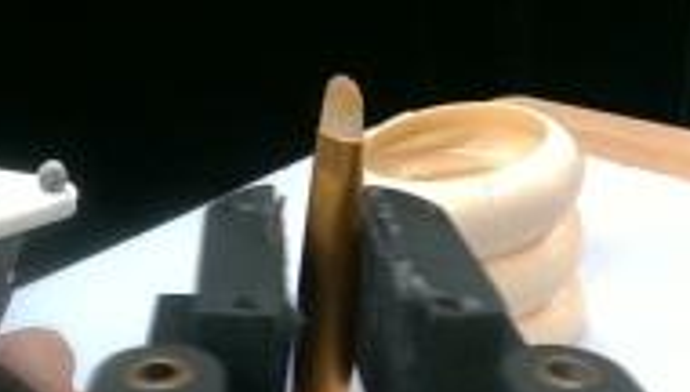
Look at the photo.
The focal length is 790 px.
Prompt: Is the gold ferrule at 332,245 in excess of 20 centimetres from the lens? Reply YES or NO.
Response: NO

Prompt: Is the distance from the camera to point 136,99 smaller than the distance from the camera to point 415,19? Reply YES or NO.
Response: YES

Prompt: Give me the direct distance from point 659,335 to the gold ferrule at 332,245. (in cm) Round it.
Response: about 30 centimetres

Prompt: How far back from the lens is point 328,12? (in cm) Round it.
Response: about 118 centimetres

